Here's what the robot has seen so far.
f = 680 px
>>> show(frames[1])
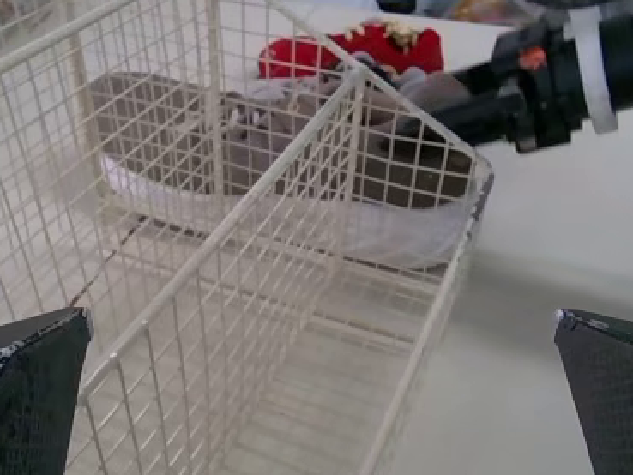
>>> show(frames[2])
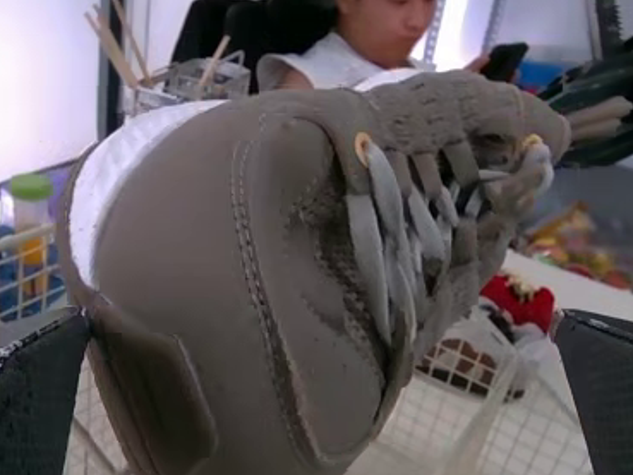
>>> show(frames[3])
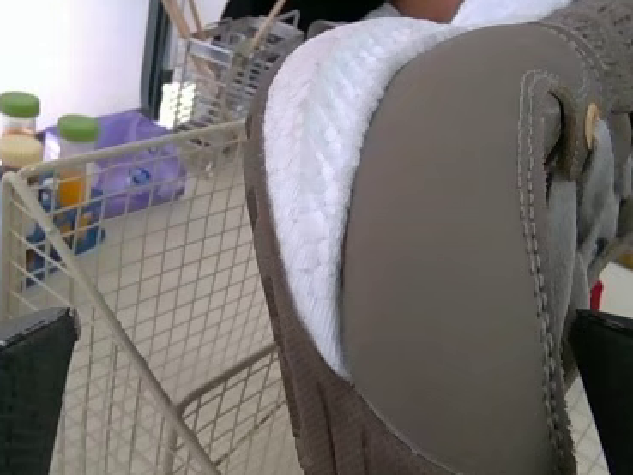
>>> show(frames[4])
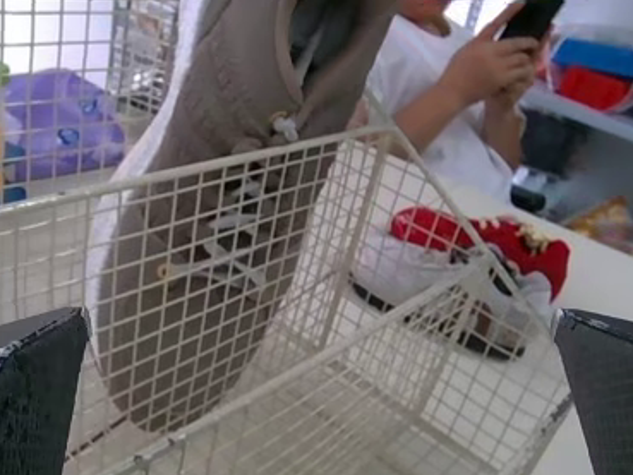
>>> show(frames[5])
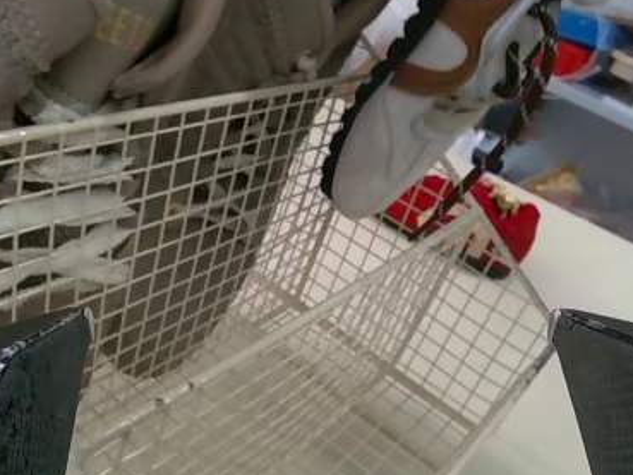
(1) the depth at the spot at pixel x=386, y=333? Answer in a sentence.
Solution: It's about 0.411 metres away.
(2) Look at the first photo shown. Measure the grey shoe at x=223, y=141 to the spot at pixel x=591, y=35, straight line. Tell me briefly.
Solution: Looks like 0.186 metres.
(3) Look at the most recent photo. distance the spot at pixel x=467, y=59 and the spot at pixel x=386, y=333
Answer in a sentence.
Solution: It comes to 0.199 metres.
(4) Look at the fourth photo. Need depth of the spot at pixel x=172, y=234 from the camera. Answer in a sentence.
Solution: Its depth is about 0.282 metres.
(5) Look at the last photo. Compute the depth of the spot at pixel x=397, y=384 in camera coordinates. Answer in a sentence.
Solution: I'd estimate 0.443 metres.
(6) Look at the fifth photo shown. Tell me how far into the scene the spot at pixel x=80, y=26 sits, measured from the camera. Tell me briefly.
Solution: Around 0.165 metres.
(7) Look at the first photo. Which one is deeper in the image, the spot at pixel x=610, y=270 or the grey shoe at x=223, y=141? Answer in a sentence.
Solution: It's the spot at pixel x=610, y=270.
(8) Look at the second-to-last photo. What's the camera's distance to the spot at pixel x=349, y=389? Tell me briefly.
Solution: Looks like 0.428 metres.
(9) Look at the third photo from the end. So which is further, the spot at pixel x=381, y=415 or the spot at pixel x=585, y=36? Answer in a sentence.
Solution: The spot at pixel x=585, y=36 sits farther back.
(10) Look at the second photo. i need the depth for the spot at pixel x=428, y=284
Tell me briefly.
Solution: Maybe 0.177 metres.
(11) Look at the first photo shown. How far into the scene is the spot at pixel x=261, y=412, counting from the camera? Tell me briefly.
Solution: Maybe 0.330 metres.
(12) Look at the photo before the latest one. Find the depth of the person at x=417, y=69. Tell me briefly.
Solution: 1.076 metres.
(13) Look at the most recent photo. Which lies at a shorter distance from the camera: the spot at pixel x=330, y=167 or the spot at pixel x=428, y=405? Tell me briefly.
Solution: Looks like the spot at pixel x=330, y=167.
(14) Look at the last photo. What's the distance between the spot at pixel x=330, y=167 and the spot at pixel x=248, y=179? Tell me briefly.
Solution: Roughly 0.036 metres.
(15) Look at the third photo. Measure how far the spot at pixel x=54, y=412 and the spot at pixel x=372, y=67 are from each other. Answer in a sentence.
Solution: It comes to 0.065 metres.
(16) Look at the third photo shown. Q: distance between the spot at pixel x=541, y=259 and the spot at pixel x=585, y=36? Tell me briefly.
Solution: Approximately 0.062 metres.
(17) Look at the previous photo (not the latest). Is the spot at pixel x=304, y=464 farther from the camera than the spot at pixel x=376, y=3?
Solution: yes
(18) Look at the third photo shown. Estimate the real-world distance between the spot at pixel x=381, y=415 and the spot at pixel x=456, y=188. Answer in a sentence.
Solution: That's roughly 0.031 metres.
